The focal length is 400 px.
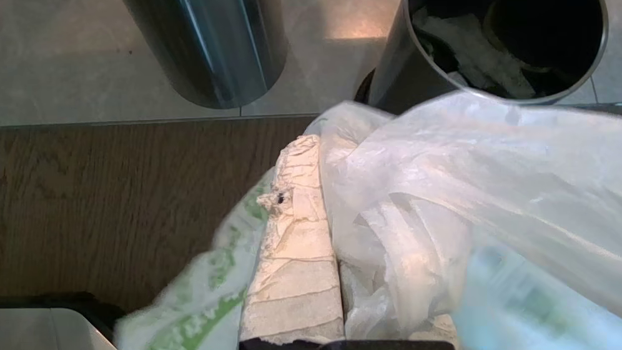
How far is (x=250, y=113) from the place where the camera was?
70.4 centimetres

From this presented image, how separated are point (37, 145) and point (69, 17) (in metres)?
0.261

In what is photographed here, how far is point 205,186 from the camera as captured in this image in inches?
26.45

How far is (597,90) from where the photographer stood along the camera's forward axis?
738 mm

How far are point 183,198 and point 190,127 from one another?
0.415 ft

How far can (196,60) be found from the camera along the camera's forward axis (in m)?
0.567

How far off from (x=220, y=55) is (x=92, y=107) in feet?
0.996

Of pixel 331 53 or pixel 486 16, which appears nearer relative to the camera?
pixel 486 16

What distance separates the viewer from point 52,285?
630mm

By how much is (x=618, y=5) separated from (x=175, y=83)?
2.696 ft

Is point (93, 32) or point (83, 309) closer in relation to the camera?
point (83, 309)

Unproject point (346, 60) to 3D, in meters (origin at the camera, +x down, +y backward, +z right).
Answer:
(-0.207, -0.735, 0.062)

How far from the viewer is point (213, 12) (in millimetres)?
478

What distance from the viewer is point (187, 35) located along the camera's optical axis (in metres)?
0.509

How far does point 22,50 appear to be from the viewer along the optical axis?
2.391 ft

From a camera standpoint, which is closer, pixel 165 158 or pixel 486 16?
pixel 486 16

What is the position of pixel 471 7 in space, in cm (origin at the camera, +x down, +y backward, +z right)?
(-20.4, -50.1, 19.5)
